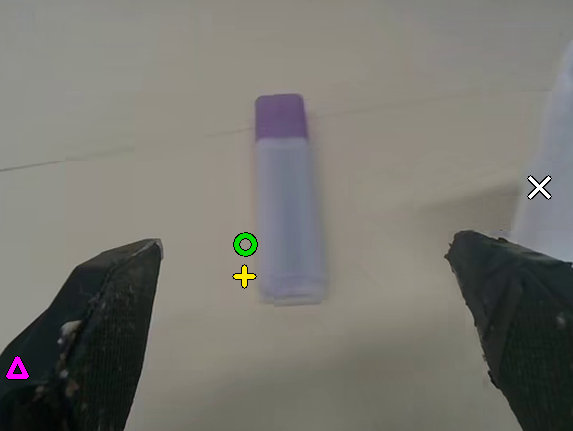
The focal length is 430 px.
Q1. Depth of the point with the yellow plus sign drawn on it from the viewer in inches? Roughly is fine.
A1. 7 inches

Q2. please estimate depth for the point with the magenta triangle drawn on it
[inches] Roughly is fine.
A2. 2 inches

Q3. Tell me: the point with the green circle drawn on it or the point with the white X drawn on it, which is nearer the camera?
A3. the point with the white X drawn on it

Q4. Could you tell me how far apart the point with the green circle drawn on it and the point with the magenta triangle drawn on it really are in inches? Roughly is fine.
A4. 5 inches

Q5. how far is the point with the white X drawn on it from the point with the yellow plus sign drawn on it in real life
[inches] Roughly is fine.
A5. 4 inches

